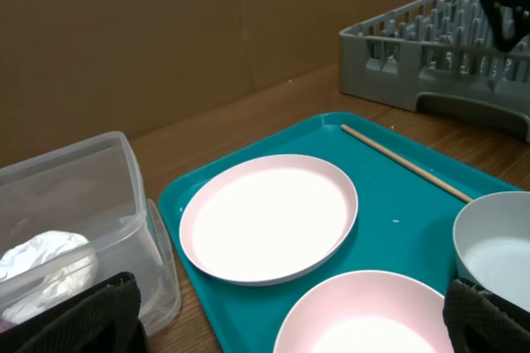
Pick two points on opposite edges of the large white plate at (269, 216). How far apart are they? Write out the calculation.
Actual span: about 18.3 cm
Edges: (181, 245), (357, 195)
Apparent span = sqrt((357 - 181)^2 + (245 - 195)^2) = 183 px
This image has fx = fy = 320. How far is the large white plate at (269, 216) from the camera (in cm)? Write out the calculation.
Distance from the camera = focal length * actual span / apparent span = 320 * 18.3 / 183 = 32.0 cm
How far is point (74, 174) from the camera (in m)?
0.339
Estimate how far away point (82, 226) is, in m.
0.374
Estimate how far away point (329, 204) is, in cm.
34.4
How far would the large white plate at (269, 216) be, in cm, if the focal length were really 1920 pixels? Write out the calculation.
Distance from the camera = focal length * actual span / apparent span = 1920 * 18.3 / 183 = 192.0 cm
